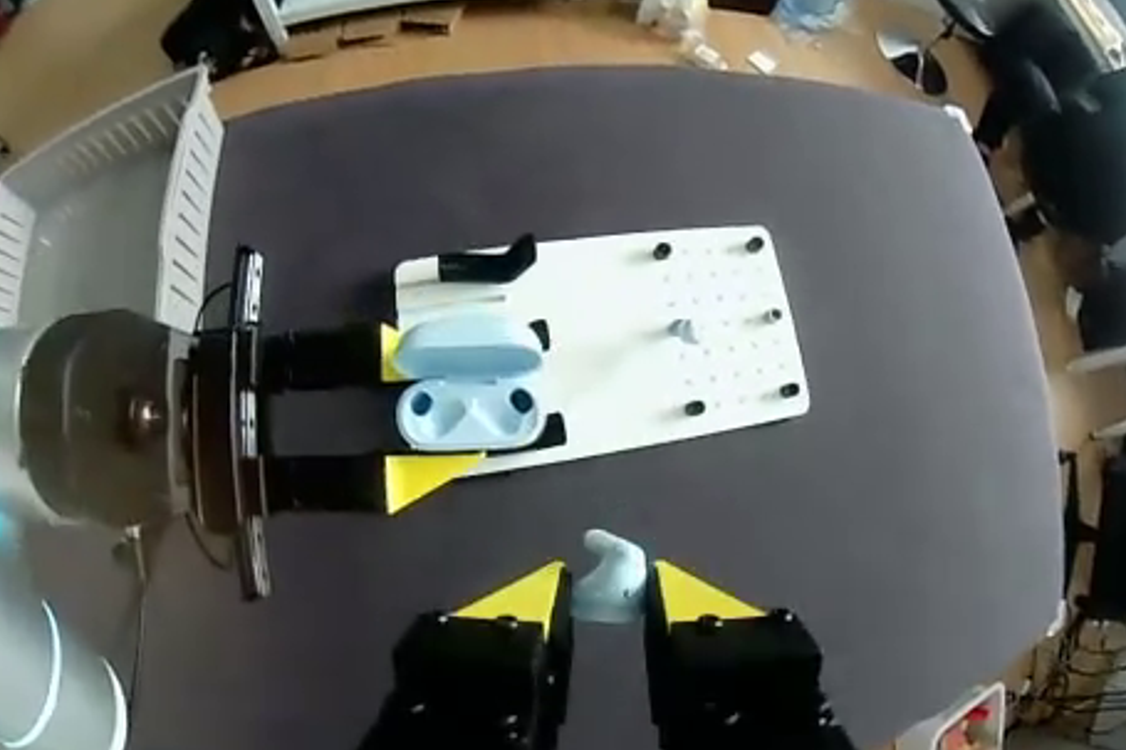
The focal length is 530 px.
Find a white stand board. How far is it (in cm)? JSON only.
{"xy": [624, 379], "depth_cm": 37.1}
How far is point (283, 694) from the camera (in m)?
0.283
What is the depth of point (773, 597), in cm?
37.2
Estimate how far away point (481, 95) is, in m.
0.396
